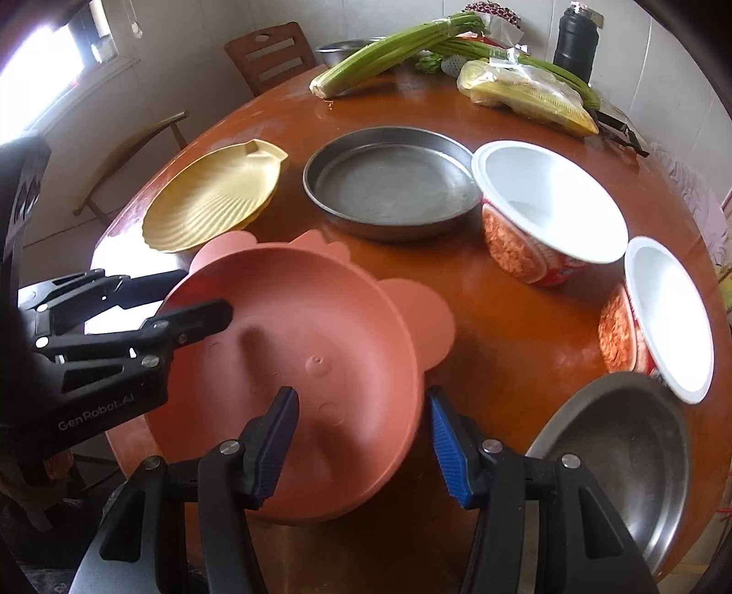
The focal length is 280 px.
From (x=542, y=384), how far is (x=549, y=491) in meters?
0.086

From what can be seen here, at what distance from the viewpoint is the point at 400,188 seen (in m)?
0.200

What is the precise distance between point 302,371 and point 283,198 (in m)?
0.150

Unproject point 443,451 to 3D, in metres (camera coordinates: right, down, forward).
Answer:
(0.027, 0.045, 0.086)

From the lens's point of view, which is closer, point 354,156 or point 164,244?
point 164,244

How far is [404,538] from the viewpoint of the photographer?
0.340 ft

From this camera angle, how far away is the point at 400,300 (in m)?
0.124

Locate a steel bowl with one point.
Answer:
[617, 457]

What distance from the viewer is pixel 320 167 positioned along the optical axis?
0.672ft

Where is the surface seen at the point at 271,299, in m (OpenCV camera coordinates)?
(-0.050, -0.011, 0.147)

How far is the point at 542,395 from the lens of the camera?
0.127m

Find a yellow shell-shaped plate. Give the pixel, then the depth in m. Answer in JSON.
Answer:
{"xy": [214, 196], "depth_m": 0.214}

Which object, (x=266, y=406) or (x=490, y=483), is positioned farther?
(x=266, y=406)

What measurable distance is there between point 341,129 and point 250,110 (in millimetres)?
221

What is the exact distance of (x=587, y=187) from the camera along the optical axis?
13.1 cm

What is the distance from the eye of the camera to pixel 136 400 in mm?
72

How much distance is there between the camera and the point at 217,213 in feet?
0.663

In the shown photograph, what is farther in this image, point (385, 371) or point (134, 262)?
point (134, 262)

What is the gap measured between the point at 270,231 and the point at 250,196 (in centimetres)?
4.8

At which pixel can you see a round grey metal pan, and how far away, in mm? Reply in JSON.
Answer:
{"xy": [389, 182], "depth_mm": 204}
